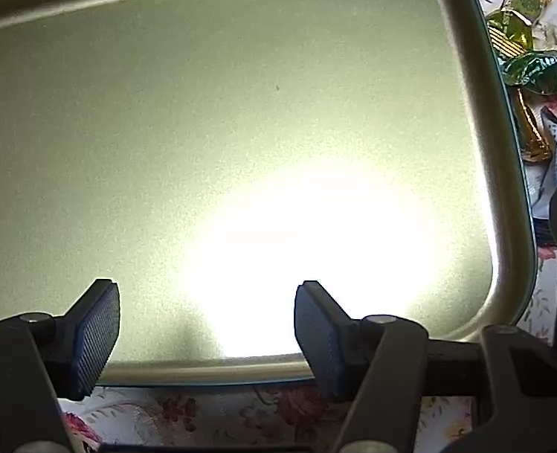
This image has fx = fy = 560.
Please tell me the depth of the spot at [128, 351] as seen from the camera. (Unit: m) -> Approximately 0.242m.
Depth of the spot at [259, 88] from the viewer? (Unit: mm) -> Approximately 259mm.
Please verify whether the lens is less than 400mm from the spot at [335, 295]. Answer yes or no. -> Yes.
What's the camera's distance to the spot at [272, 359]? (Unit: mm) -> Approximately 237mm.
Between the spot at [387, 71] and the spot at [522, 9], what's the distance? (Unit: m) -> Approximately 0.077m.
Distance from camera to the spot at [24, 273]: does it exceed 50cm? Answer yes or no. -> No.
